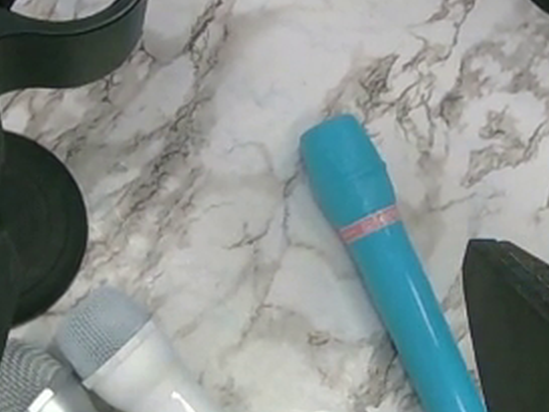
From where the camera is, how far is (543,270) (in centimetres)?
12.3

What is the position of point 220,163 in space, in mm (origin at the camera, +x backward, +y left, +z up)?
(-475, 33, 26)

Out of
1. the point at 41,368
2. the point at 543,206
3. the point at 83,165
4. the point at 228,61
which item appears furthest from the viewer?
the point at 543,206

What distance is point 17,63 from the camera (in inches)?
8.66

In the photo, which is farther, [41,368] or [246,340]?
[246,340]

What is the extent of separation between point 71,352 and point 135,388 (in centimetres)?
3.6

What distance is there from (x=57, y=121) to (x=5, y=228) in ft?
0.25

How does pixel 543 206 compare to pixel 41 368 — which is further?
pixel 543 206

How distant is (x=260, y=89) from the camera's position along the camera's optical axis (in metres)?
0.50

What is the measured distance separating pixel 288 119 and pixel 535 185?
18.2 centimetres

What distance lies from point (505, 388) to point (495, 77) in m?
0.47

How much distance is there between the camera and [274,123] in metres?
0.49

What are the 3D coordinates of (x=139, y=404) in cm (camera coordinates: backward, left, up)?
(-38.6, 6.5, -9.6)

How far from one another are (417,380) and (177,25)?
260 millimetres

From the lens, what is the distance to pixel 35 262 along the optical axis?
409 millimetres

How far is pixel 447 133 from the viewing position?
532 millimetres

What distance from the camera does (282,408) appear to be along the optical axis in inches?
17.56

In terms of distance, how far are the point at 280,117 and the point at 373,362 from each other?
16.0cm

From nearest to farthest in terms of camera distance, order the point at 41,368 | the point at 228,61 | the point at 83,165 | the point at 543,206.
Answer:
the point at 41,368 < the point at 83,165 < the point at 228,61 < the point at 543,206

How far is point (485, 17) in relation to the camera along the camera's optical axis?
57.2cm

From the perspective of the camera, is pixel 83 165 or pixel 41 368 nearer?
pixel 41 368

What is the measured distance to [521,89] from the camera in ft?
1.85

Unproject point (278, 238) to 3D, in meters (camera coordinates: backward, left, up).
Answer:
(-0.473, -0.002, -0.019)
